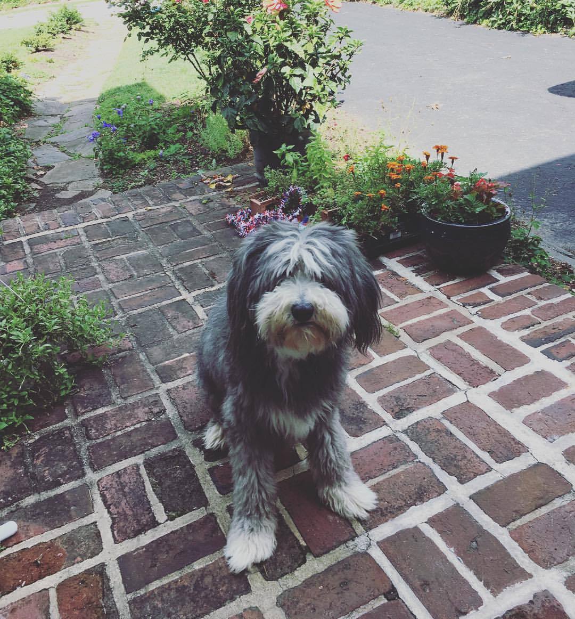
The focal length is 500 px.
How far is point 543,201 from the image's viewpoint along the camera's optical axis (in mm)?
4602

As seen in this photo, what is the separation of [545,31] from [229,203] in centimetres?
930

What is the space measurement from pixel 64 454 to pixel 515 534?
211 cm

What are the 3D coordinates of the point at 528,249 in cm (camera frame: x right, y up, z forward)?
(188, 47, 387)

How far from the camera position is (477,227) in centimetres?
335

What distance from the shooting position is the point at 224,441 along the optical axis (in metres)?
2.45

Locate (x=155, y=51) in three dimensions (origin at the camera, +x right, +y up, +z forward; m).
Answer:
(-1.53, 2.99, 5.75)

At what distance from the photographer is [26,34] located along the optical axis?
41.5 feet

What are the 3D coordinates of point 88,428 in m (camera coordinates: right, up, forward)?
(-1.06, -0.63, 2.64)

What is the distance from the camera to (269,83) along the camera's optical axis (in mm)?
4457

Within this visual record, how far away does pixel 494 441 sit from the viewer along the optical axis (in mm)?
2426

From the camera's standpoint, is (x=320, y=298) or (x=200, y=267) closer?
(x=320, y=298)

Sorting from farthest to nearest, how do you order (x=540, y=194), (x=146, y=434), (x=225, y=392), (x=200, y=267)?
(x=540, y=194), (x=200, y=267), (x=146, y=434), (x=225, y=392)

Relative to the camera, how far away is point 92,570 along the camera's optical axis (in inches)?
78.1

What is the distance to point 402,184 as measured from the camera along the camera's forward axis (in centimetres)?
391

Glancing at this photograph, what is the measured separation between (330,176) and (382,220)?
70 centimetres

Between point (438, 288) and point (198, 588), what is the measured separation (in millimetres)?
2507

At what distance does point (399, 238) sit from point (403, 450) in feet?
6.78

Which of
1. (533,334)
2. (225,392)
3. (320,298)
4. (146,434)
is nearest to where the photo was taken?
(320,298)

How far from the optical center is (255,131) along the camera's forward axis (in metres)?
4.74

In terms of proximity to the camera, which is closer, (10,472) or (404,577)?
(404,577)

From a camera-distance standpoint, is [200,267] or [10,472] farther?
[200,267]

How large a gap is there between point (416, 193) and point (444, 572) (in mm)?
2752
